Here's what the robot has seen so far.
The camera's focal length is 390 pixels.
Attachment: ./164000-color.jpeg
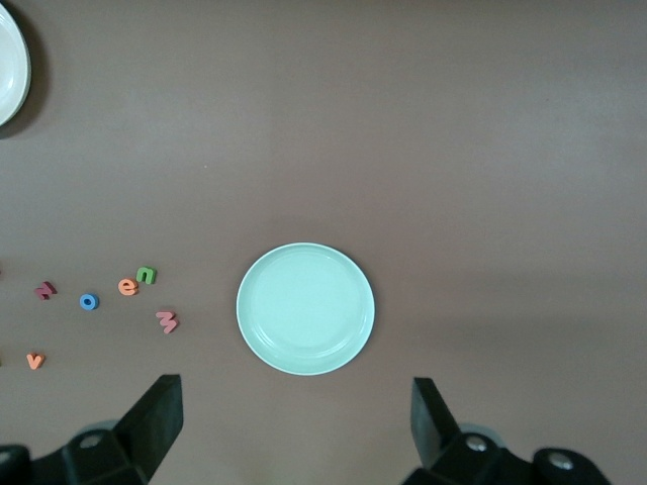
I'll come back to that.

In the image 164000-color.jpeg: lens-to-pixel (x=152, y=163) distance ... 22.2 inches
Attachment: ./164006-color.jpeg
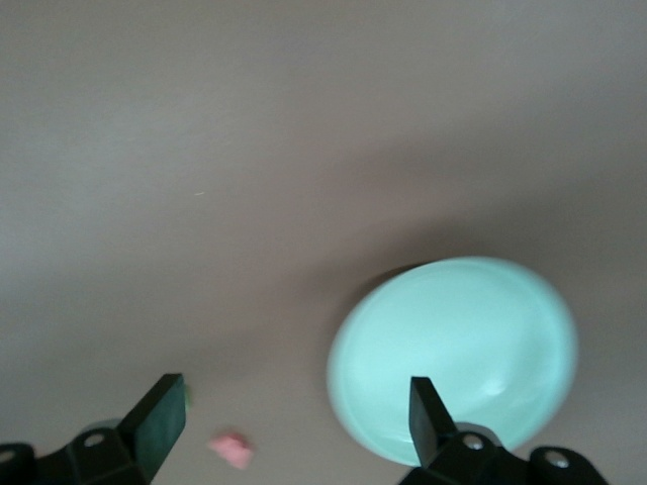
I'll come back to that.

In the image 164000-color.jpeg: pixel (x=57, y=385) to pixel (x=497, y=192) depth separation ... 3.2 inches
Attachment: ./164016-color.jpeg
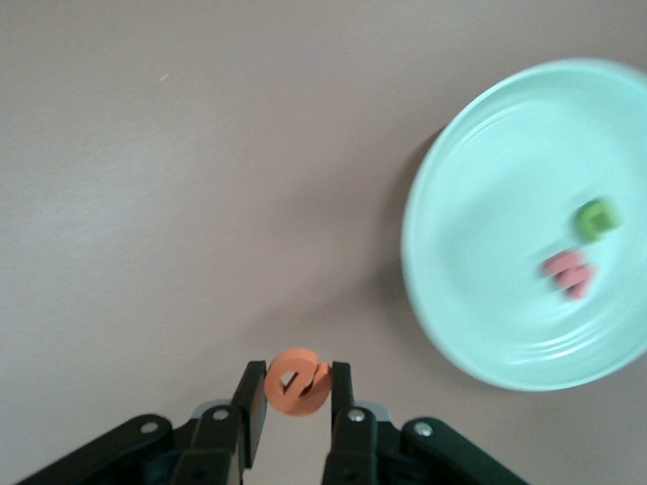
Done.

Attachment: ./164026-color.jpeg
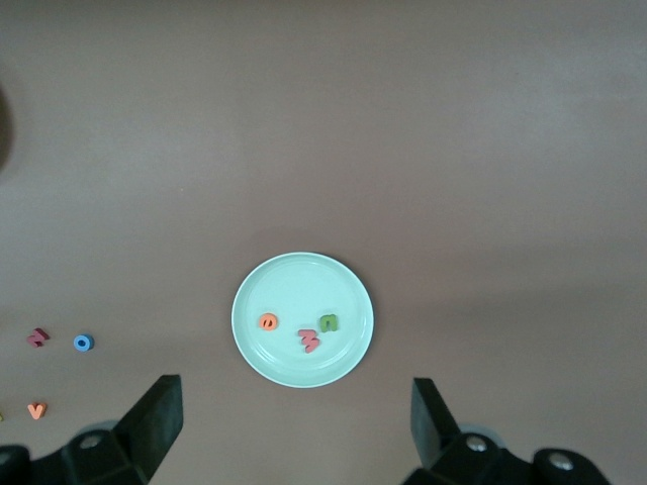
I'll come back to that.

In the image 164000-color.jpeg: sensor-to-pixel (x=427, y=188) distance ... 21.6 inches
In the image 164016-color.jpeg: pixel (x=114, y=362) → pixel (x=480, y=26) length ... 12.0 inches
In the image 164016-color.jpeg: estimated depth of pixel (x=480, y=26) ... 9.3 inches
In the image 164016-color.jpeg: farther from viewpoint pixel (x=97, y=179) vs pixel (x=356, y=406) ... Pixel (x=97, y=179)
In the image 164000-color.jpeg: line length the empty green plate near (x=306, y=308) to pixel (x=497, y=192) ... 12.5 inches
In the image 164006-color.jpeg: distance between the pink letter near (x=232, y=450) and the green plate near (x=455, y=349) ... 8.9 inches
